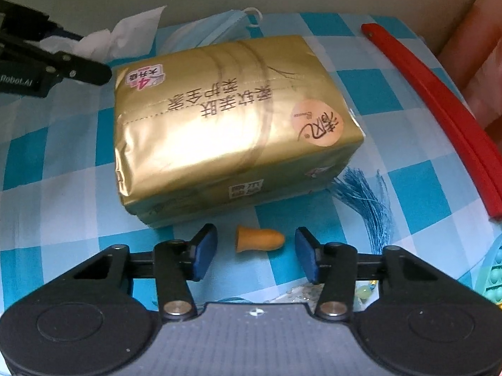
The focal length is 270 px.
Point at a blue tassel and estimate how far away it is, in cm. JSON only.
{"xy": [367, 197], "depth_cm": 18.7}
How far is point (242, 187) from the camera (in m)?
0.143
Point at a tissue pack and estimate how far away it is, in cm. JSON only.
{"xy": [227, 126], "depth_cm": 13.1}
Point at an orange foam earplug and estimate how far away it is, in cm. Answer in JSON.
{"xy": [258, 238], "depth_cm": 15.8}
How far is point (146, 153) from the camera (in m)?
0.122
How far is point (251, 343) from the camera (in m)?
0.046
